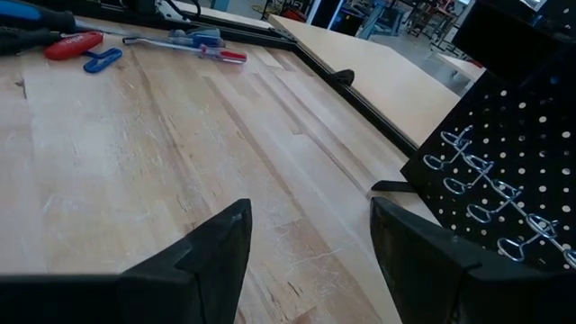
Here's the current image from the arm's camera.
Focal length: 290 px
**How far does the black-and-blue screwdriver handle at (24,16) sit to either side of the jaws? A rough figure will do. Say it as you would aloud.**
thirty-three centimetres to the left

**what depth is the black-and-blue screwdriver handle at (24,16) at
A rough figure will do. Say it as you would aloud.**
thirty-five centimetres

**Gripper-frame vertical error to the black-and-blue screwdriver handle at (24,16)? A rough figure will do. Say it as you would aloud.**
nine centimetres up

